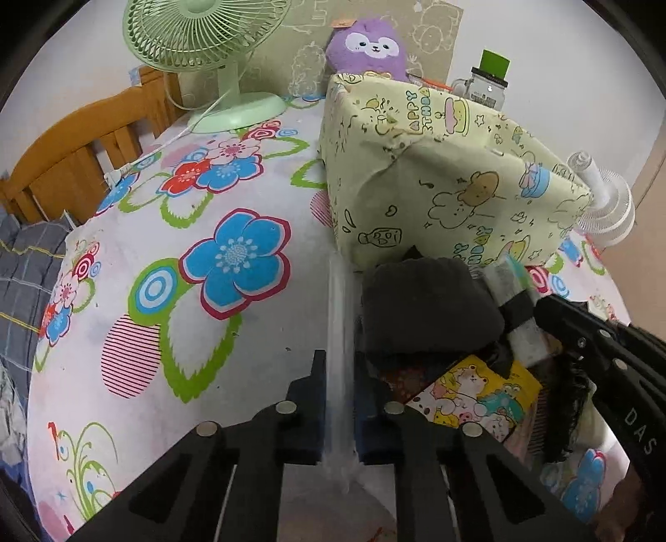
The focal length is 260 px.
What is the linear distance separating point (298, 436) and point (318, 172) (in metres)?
0.234

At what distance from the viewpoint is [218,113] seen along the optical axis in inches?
11.76

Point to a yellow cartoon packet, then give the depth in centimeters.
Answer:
(479,388), 10.7 centimeters

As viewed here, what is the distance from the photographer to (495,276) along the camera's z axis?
144 mm

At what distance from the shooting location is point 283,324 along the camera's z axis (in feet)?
0.486

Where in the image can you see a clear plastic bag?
(339, 300)

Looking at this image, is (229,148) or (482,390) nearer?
(482,390)

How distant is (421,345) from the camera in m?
0.119

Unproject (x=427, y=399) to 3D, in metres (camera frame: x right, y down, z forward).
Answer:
(0.044, 0.051, 0.109)

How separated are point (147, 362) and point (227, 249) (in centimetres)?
9.9

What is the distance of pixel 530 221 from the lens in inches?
5.18

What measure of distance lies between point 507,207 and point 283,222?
15.9 cm

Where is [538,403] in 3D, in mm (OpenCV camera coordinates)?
(134, 74, 118)

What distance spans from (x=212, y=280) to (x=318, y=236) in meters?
0.084

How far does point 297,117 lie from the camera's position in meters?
0.330

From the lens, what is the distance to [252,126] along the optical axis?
30.7cm

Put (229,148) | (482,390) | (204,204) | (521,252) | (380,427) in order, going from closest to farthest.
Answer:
(380,427), (482,390), (521,252), (204,204), (229,148)

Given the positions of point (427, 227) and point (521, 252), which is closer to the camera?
point (427, 227)

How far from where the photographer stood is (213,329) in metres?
0.142

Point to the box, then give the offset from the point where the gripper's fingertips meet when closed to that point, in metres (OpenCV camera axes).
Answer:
[437,188], offset (0.048, -0.083, -0.024)
